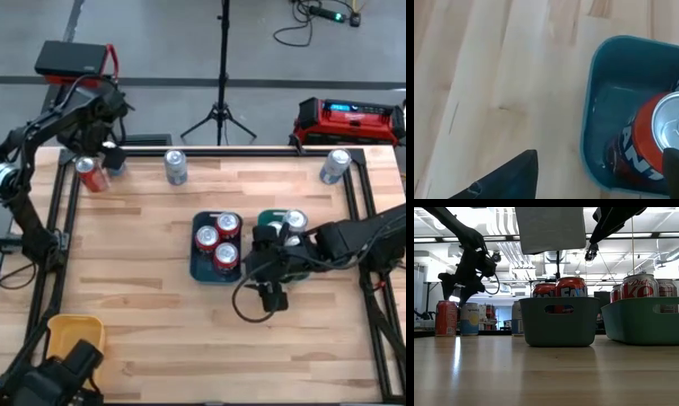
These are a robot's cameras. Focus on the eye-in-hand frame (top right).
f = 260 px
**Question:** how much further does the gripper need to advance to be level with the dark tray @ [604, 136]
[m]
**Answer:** 0.173

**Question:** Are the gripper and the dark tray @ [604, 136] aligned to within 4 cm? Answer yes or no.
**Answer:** No

